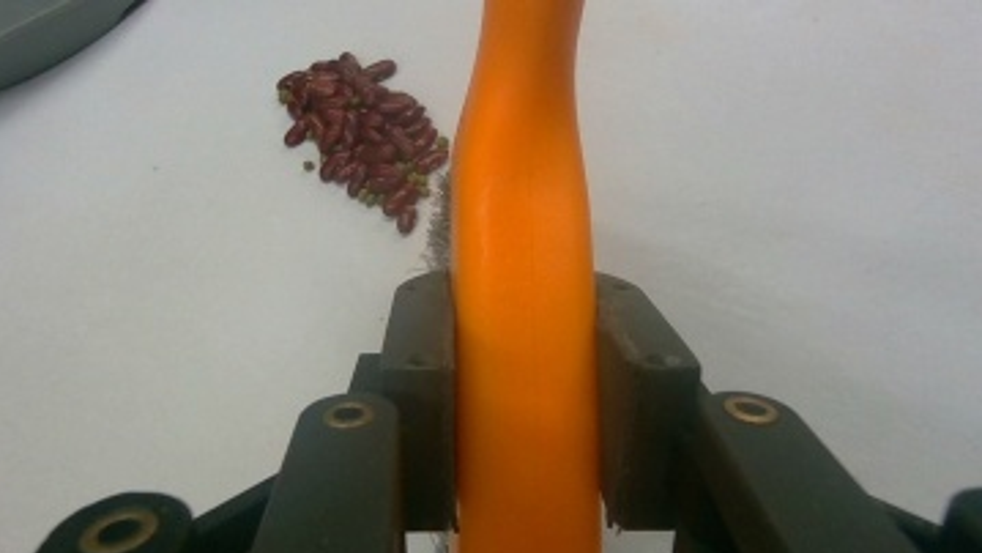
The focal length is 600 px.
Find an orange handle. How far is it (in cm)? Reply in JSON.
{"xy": [523, 275], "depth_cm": 7.5}
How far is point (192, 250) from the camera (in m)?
0.248
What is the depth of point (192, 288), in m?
0.237
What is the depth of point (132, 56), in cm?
33.7
